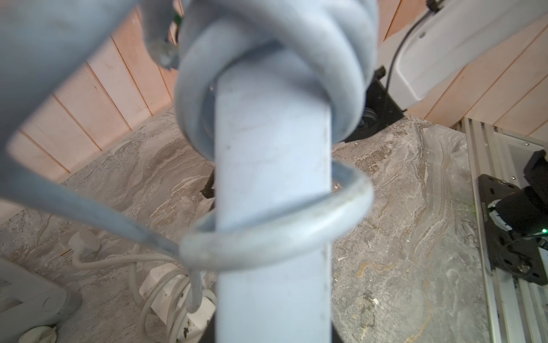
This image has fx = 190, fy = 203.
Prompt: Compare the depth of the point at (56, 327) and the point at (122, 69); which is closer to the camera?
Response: point at (56, 327)

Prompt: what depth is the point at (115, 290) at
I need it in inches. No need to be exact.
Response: 10

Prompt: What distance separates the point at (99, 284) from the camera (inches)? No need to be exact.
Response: 10

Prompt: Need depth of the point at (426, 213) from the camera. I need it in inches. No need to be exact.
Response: 14

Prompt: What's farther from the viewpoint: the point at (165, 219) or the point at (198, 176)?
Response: point at (198, 176)

